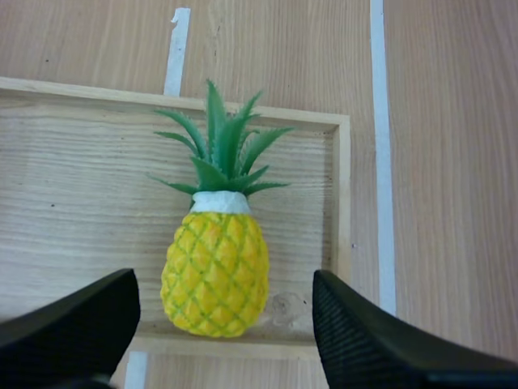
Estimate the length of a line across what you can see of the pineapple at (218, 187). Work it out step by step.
Real size ≈ 11.7 cm
Opposite edges: (208, 335), (225, 107)
Size in pixels = sqrt((225 - 208)^2 + (335 - 107)^2) = 229 px
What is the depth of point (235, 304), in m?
0.148
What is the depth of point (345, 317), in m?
0.084
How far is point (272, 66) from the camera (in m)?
0.247
